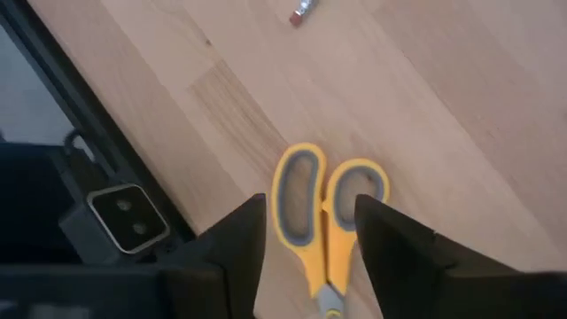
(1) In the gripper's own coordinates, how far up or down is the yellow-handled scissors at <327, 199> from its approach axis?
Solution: down: 0.033 m
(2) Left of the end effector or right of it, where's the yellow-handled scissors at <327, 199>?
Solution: right
